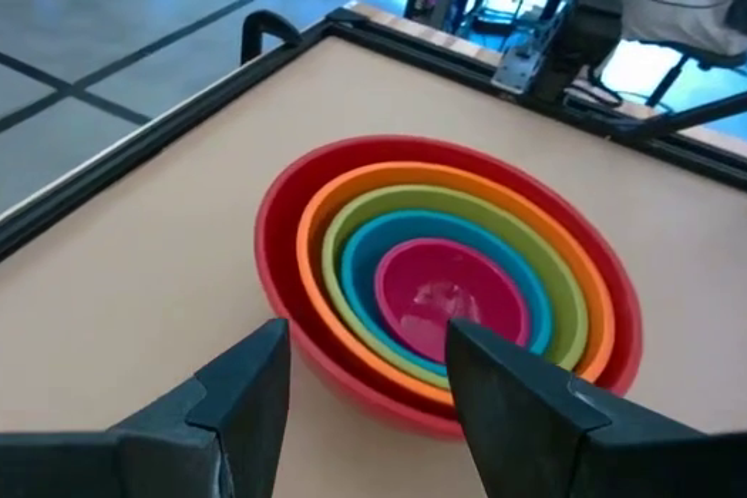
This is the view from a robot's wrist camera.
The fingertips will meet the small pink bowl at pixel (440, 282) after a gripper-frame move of 8.3cm to the right, 9.2cm down and 25.5cm forward.
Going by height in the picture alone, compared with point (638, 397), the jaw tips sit higher.
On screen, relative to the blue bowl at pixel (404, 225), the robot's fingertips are lower.
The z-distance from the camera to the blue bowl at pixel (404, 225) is 37.7cm.
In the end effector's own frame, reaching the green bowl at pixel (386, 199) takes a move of 3.9cm to the right, 2.8cm down and 27.8cm forward.
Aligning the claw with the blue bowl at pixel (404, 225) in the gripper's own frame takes 5.3cm to the right and 4.7cm down.
